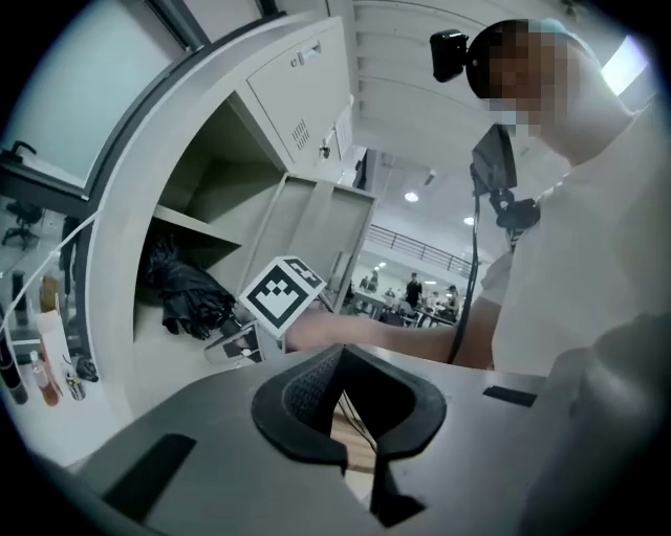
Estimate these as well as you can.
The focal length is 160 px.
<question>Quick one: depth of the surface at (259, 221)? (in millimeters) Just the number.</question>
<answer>389</answer>
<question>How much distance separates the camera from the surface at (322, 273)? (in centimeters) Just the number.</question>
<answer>35.7</answer>
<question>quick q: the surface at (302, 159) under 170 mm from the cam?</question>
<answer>No.</answer>
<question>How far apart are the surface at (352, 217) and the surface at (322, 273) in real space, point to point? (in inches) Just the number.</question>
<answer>5.9</answer>
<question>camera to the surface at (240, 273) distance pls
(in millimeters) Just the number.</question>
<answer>380</answer>
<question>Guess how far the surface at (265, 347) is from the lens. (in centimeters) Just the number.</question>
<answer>16.5</answer>
